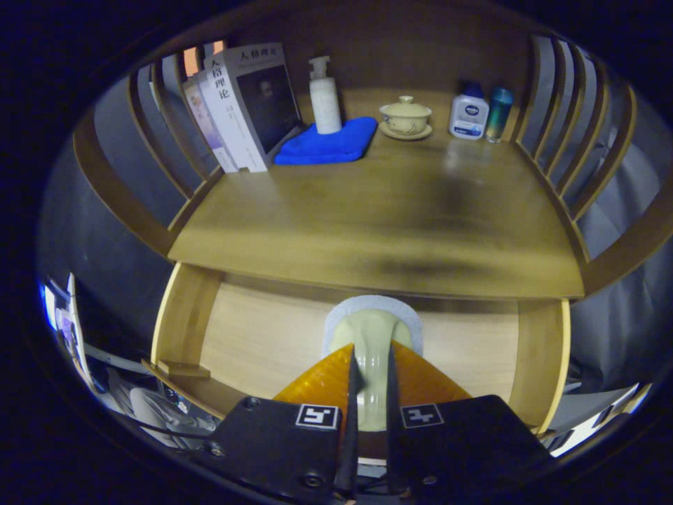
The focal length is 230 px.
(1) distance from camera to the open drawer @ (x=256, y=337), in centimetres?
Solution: 29.9 centimetres.
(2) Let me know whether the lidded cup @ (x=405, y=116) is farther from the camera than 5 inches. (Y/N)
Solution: Y.
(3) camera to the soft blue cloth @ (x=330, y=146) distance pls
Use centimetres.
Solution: 29.1 centimetres.
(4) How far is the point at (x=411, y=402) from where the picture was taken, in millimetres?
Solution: 66 millimetres.
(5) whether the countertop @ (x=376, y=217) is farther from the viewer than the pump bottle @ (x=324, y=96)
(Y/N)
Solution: N.
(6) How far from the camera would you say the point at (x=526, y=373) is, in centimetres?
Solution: 16.2 centimetres.
